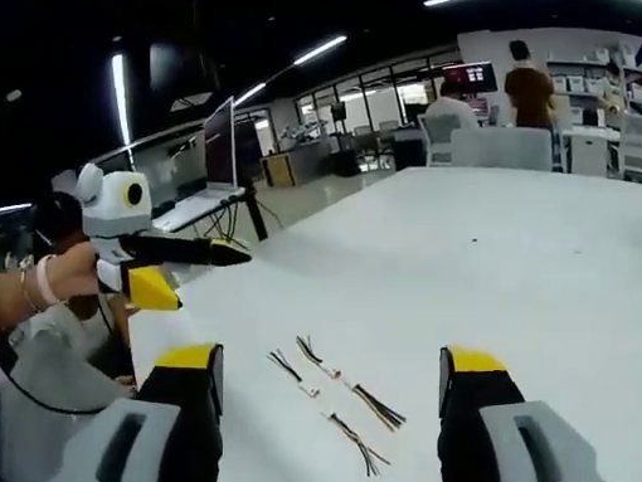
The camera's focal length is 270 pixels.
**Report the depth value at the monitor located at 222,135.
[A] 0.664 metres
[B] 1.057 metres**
A

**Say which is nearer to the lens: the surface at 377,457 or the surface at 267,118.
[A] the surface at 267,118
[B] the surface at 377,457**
B

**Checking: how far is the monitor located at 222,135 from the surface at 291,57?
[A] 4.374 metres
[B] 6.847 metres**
A

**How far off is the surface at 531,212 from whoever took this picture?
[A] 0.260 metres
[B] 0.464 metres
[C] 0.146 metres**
B

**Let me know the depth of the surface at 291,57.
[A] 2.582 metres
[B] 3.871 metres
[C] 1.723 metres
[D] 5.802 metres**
B

